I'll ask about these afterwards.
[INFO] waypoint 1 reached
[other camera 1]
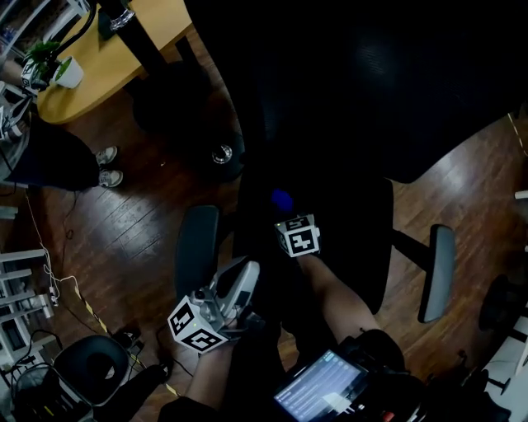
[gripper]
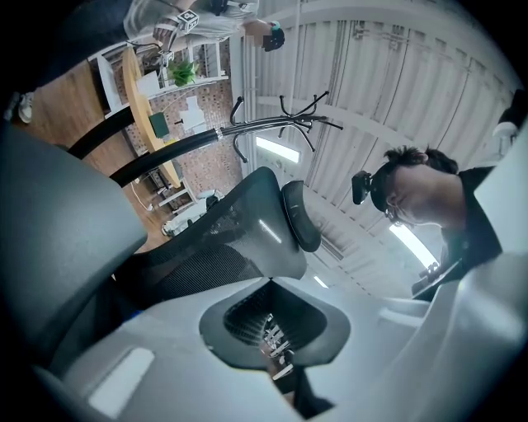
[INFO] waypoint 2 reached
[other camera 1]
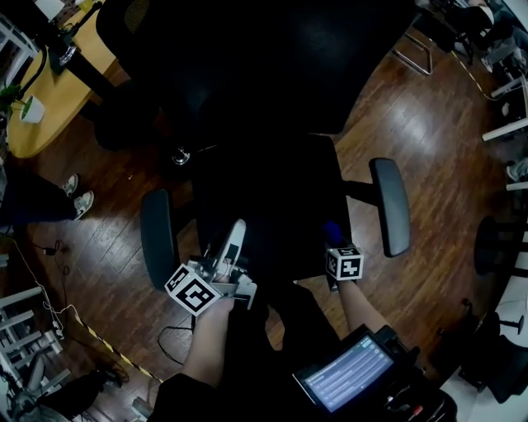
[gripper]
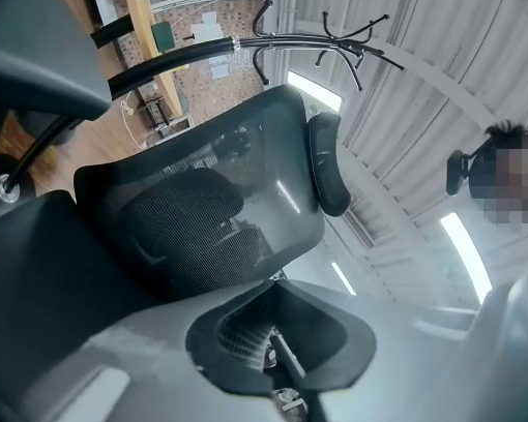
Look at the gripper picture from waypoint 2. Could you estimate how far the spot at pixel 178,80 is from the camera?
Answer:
Approximately 192 cm.
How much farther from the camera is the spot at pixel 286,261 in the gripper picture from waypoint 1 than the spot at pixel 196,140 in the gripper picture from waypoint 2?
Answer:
23 cm.
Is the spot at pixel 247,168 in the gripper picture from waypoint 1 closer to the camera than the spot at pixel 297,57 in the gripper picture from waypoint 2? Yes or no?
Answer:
No.
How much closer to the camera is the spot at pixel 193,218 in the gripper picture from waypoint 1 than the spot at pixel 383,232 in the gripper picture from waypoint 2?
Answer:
31 cm.
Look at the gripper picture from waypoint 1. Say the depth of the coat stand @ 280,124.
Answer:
Approximately 51 cm.
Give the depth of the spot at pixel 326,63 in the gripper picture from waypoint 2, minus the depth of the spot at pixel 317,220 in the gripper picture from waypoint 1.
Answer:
-134 cm.
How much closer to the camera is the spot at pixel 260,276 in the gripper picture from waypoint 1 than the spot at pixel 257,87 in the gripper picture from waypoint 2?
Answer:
220 cm.
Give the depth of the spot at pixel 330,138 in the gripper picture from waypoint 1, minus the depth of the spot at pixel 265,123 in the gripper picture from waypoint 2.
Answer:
141 cm.
